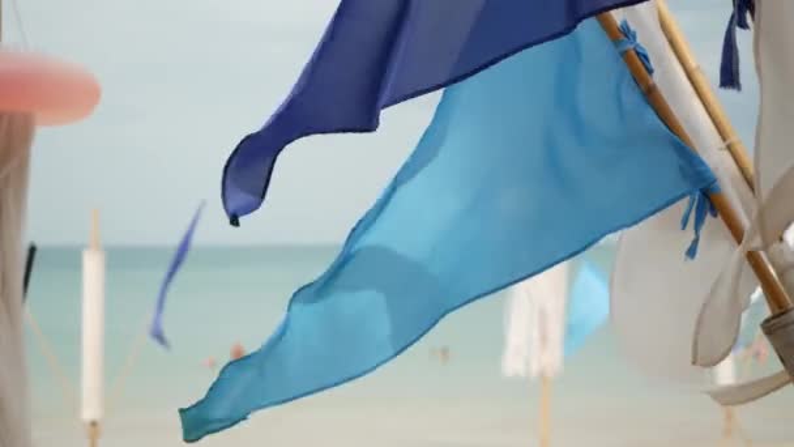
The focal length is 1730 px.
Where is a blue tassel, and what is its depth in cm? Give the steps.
Pixel: (700, 216)
Opposite edges: (687, 258), (714, 183)
Apparent size = √((714 - 687)² + (258 - 183)²) = 80 px
Real size ≈ 7.8 cm
Distance from the camera = focal length · real size / apparent size = 1730 · 7.8 / 80 = 168.7 cm
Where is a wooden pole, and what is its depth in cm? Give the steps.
Pixel: (718, 200)
Opposite edges: (603, 15), (786, 310)
Apparent size = √((786 - 603)² + (310 - 15)²) = 347 px
Real size ≈ 33.4 cm
Distance from the camera = focal length · real size / apparent size = 1730 · 33.4 / 347 = 166.5 cm
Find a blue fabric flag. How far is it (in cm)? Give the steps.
Pixel: (470, 218)
Opposite edges: (184, 438), (639, 93)
Apparent size = √((639 - 184)² + (438 - 93)²) = 571 px
Real size ≈ 57.4 cm
Distance from the camera = focal length · real size / apparent size = 1730 · 57.4 / 571 = 173.9 cm
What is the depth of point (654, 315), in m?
1.851
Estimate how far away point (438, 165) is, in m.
1.768
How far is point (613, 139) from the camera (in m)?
1.687
